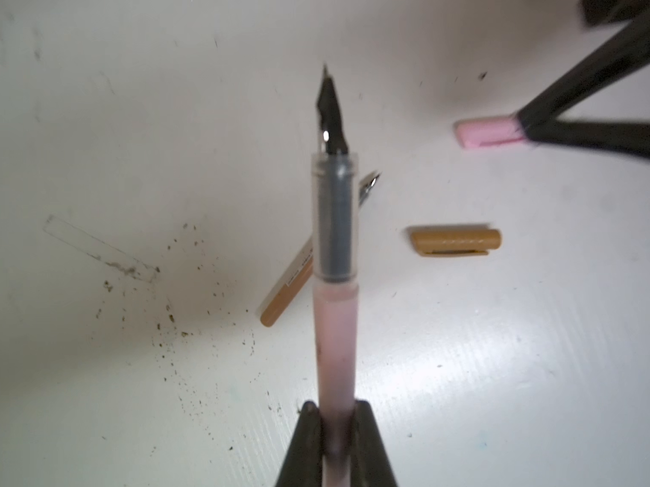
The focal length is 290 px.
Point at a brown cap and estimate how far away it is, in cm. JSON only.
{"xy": [461, 240], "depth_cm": 18.8}
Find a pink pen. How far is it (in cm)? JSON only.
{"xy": [335, 356], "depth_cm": 7.7}
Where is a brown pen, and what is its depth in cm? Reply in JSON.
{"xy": [299, 272], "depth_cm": 19.5}
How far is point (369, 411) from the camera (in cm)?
8.6
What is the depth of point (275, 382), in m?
0.195
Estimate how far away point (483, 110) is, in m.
0.196
